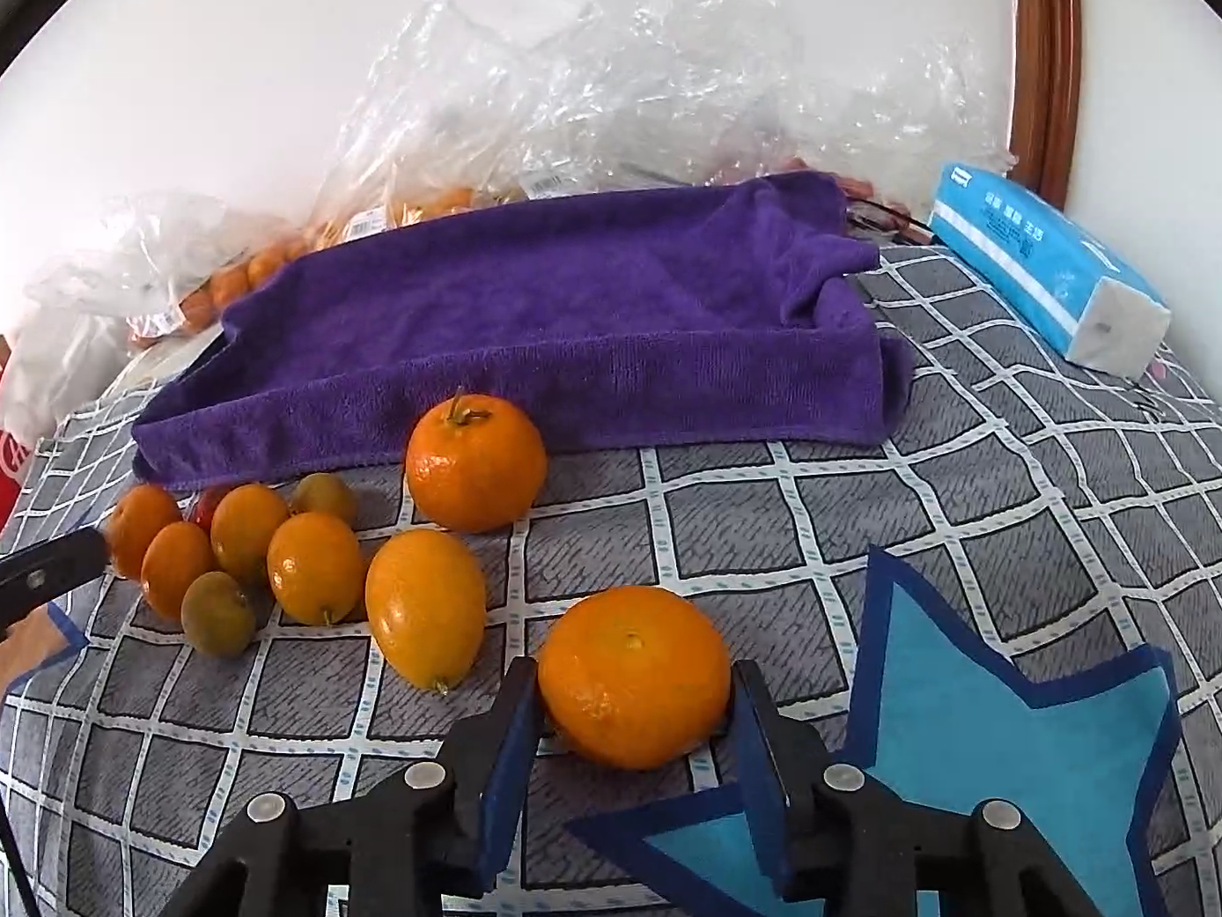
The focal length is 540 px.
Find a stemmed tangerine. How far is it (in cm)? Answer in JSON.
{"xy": [475, 462], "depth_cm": 14.2}
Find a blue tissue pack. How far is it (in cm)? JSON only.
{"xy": [1048, 281], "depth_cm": 19.3}
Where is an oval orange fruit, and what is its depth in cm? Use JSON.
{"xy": [427, 607], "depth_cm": 11.9}
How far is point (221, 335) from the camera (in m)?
0.233
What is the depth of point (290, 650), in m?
0.136
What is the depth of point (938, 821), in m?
0.063
